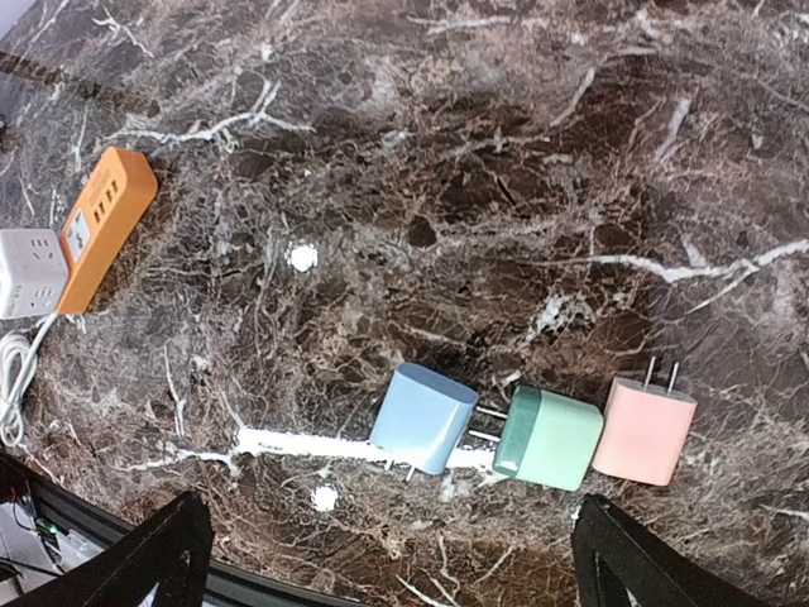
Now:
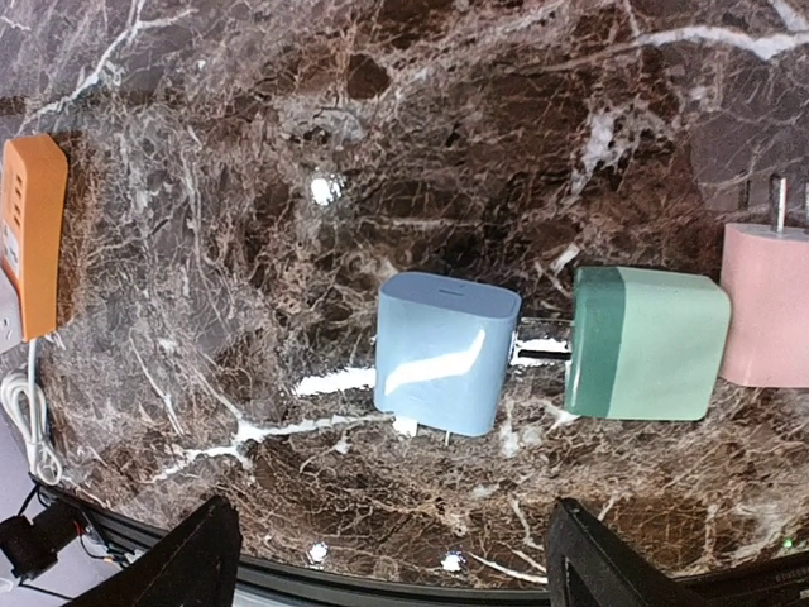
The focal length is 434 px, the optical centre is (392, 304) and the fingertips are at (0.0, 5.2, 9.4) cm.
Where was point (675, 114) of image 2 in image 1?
[600, 306]
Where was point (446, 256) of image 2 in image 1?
[438, 359]
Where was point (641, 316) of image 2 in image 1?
[548, 420]
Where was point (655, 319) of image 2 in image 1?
[556, 423]
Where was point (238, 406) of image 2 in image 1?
[247, 424]
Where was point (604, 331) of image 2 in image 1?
[523, 424]
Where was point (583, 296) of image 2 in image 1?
[516, 401]
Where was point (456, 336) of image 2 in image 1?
[437, 409]
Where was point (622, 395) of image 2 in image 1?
[527, 467]
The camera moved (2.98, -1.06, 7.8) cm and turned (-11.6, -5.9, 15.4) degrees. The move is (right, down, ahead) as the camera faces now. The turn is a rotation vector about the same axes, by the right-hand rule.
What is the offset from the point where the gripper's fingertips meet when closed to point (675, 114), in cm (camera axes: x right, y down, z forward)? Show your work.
Match in image 1: (600, 306)
Lens distortion: too large to triangulate
Depth by eye ≈ 10.0 cm
Right of the camera ≈ 8.3 cm
Down from the camera ≈ -5.5 cm
From the fingertips = (right, down, depth) - fingertips = (8.3, -5.5, 10.0) - (0.0, 5.2, 9.4) = (8.3, -10.7, 0.6) cm
Between the fingers? no
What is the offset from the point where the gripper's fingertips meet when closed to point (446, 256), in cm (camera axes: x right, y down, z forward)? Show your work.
Match in image 1: (438, 359)
Lens distortion: small
Corrected for the turn = (438, 359) rotated by (11.6, 5.9, -15.4) degrees = (485, 251)
Parallax in x = 485 - 446 = 39 px
Pixels from centre = 485 - 392 = 93 px
Depth = (focal length × move right - pixels from centre × move ahead) / parallax = (434 × 2.98 - 93 × 7.8) / 39 = (1293.32 - 725.4) / 39 = 567.92 / 39 = 14.6 cm
Right of the camera = (x - centre x) × depth / focal length = (446 - 392) × 14.6 / 434 = 1.8 cm
Down from the camera = (y - centre y) × depth / focal length = (256 - 304) × 14.6 / 434 = -1.6 cm
From the fingertips = (right, down, depth) - fingertips = (1.8, -1.6, 14.6) - (0.0, 5.2, 9.4) = (1.8, -6.8, 5.2) cm
Between the fingers? no
